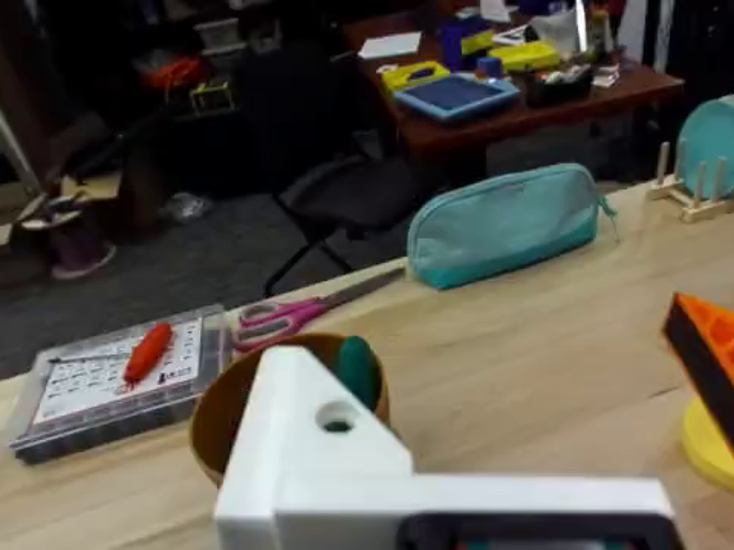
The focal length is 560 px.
Would the surface at <250, 208> be farther from the viewpoint than the surface at <532, 271>? Yes or no? -> yes
Based on this photo, what's the distance between the empty holder at <220, 410> and the surface at <532, 271> in centimeters? -> 37.4 cm
In this picture, how far from the camera is the empty holder at <220, 410> in centimeters? -> 42.7 cm
Distance from camera: which is greater, the surface at <560, 51> or the surface at <545, 300>? -> the surface at <560, 51>
So which is further, the surface at <173, 422> or the surface at <260, 310>? -> the surface at <260, 310>
Judge whether the surface at <208, 353> lies more than 29 cm away from the camera. Yes or no? -> yes
